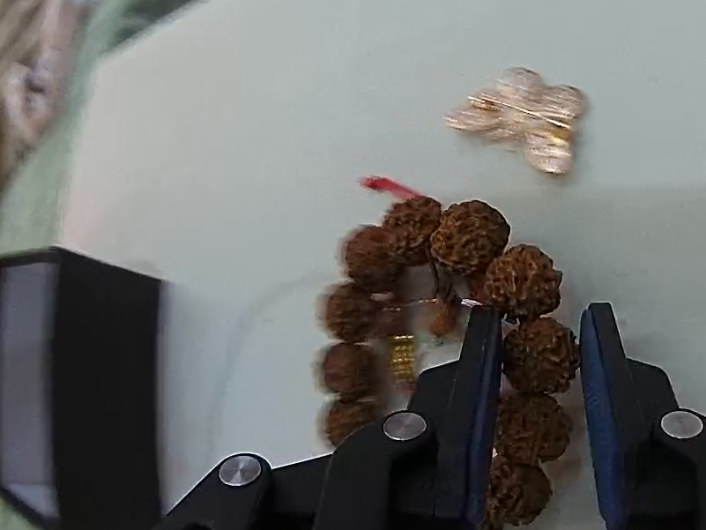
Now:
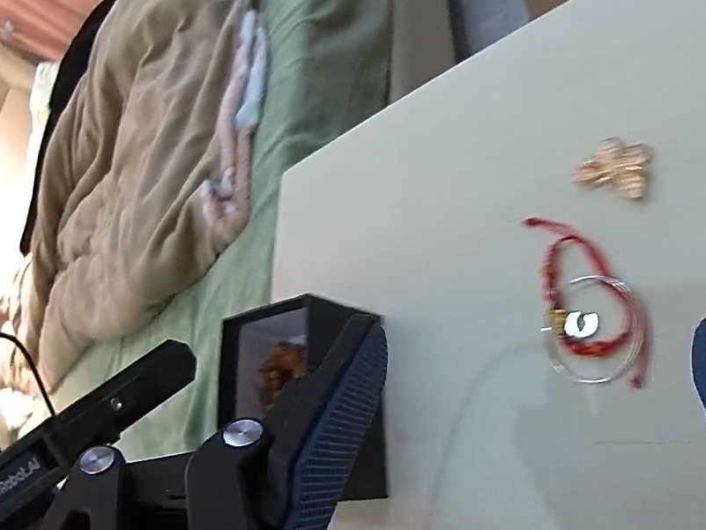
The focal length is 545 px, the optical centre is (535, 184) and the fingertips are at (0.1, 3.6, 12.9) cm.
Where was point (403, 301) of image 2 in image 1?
[192, 259]
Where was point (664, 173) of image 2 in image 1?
[599, 142]
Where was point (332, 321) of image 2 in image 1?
[86, 283]
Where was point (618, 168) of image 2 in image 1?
[530, 118]
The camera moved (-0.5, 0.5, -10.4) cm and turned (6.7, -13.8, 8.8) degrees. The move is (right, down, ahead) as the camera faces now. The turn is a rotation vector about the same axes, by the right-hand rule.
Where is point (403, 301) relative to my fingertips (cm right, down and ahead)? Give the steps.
Match in image 1: (192, 259)
Lens distortion: too large to triangulate
Depth by eye ≈ 31.6 cm
Right of the camera ≈ -8.0 cm
Down from the camera ≈ 7.0 cm
From the fingertips = (right, down, depth) − fingertips = (-8.0, 7.0, 31.6) − (0.1, 3.6, 12.9) = (-8.1, 3.4, 18.7) cm
Between the fingers? no
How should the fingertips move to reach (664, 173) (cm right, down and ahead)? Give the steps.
Match in image 1: (599, 142)
Lens distortion: small
With the camera's turn undone = (599, 142) rotated by (-6.7, 13.8, -8.8) degrees = (735, 185)
Disparity in x = 735 − 664 = 71 px
Pixels from centre = 735 − 535 = 200 px
Depth = (focal length × move right − pixels from centre × move ahead) ÷ disparity = (545 × (-0.5) − 200 × (-10.4)) ÷ 71 = (-272.5 − (-2080)) ÷ 71 = 1807.5 ÷ 71 = 25.5 cm
Right of the camera = (x − centre x) × depth ÷ focal length = (664 − 535) × 25.5 ÷ 545 = 6.0 cm
Down from the camera = (y − centre y) × depth ÷ focal length = (173 − 184) × 25.5 ÷ 545 = -0.5 cm
From the fingertips = (right, down, depth) − fingertips = (6.0, -0.5, 25.5) − (0.1, 3.6, 12.9) = (5.9, -4.1, 12.6) cm
Between the fingers? no
